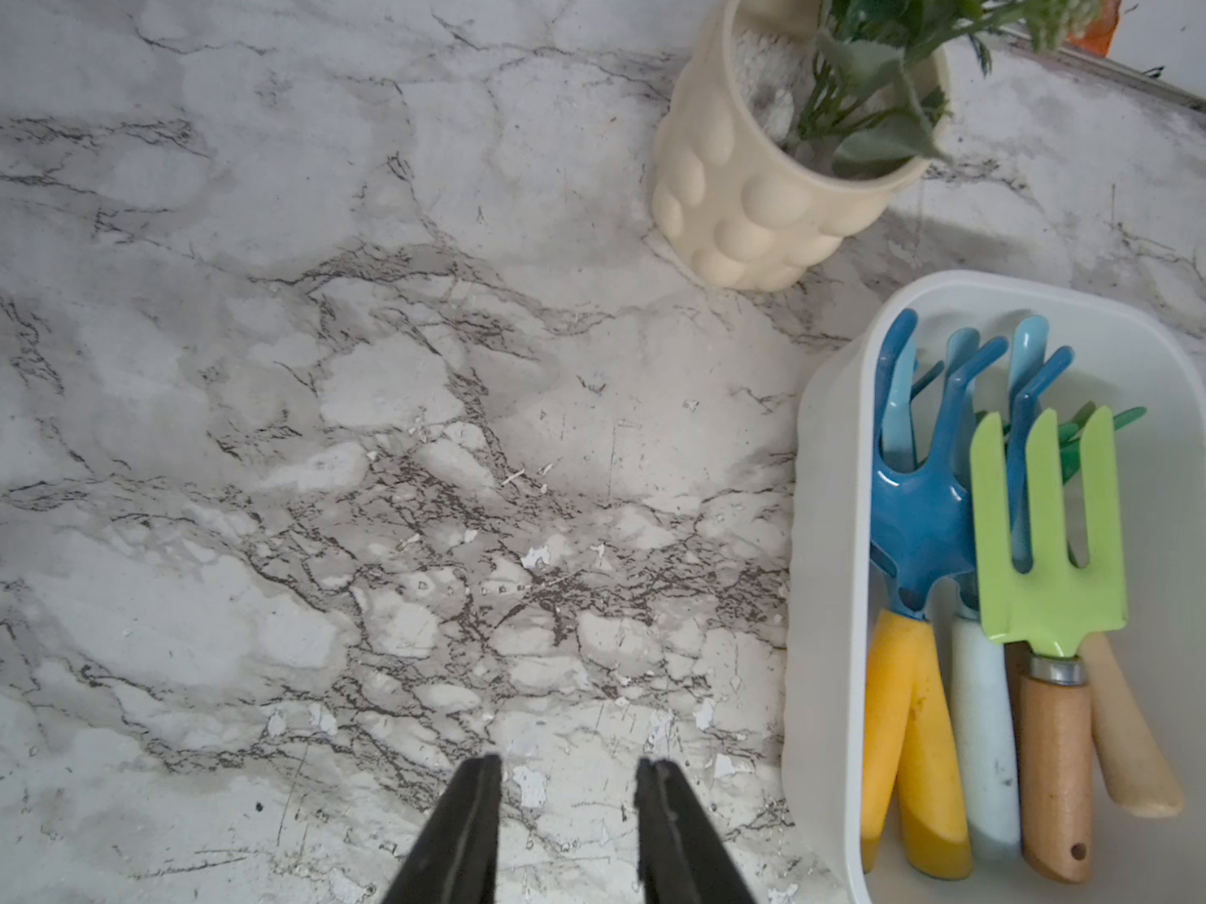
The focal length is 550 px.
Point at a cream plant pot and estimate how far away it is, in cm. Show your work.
Pixel: (751, 217)
Edges: (696, 43), (838, 245)
Size in pixels = sqrt((838 - 696)**2 + (245 - 43)**2) = 247 px
Actual size ~ 8.9 cm
Depth = focal length * actual size / size in pixels = 550 * 8.9 / 247 = 19.8 cm
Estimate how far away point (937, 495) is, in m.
0.227
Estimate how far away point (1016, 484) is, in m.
0.224
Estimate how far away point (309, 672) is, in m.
0.223
